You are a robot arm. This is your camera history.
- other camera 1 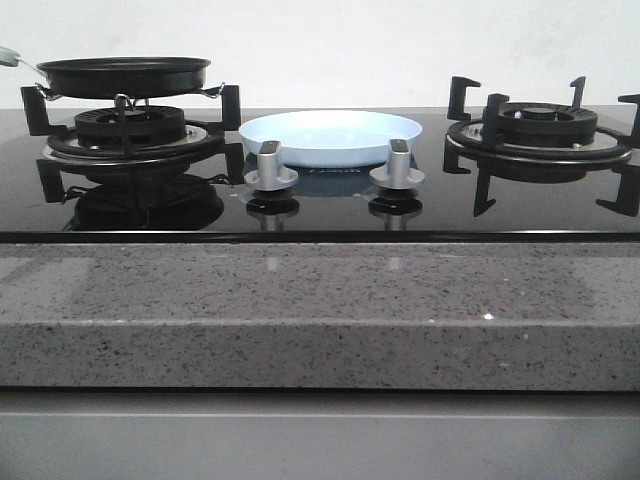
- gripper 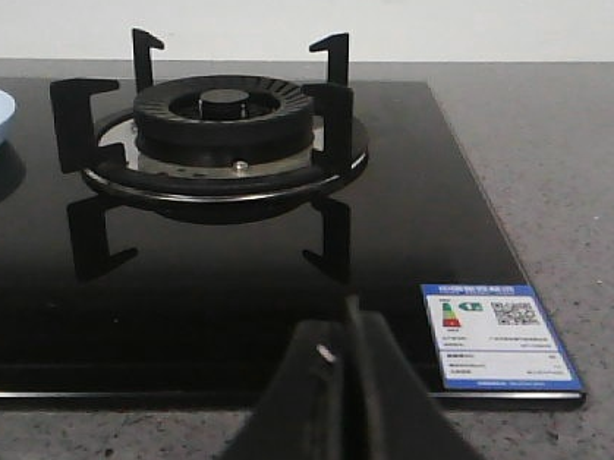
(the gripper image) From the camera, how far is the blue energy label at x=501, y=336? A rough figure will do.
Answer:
roughly 11 inches
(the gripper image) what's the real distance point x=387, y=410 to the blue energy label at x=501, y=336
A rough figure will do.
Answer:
roughly 8 inches
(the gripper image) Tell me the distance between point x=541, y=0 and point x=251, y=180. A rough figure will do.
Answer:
roughly 17 inches
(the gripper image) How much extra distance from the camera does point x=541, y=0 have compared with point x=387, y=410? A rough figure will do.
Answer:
roughly 23 inches
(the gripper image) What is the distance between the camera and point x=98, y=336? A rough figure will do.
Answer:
roughly 11 inches
